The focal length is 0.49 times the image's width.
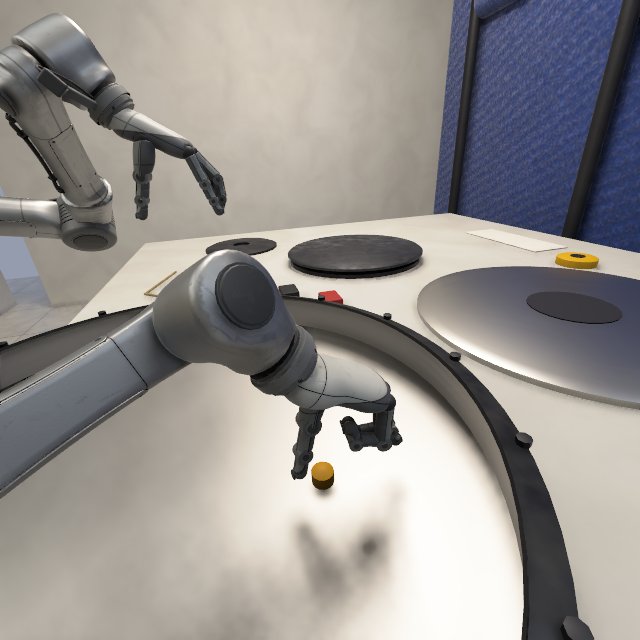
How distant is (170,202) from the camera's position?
295.9 centimetres

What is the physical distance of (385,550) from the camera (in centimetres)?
33.5

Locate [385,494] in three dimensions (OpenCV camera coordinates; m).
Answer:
(0.077, 0.205, 0.391)

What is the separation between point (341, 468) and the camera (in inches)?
16.79

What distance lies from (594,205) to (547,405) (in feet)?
5.358

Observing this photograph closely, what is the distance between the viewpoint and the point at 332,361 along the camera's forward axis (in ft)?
1.036

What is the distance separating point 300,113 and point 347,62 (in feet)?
1.891

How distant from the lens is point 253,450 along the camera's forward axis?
0.460 meters

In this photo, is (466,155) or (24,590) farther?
(466,155)

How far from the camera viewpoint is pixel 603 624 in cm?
28.7

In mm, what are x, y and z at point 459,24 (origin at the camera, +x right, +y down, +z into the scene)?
(960, -2034, 2294)

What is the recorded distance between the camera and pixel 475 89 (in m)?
2.247

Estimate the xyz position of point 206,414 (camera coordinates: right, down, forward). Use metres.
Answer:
(-0.181, 0.151, 0.531)

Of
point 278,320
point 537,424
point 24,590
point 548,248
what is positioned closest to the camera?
point 278,320

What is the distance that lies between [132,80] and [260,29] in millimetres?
1073

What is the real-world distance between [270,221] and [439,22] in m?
2.283

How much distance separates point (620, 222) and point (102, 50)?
3.469m

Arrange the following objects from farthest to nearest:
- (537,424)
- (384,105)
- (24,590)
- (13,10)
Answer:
(384,105) > (13,10) > (537,424) > (24,590)

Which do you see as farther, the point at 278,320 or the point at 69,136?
the point at 69,136

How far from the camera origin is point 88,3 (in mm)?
2328

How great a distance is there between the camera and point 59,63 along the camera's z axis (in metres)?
0.424

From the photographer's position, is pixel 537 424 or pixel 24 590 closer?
pixel 24 590

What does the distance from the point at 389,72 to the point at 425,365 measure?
3.376 m
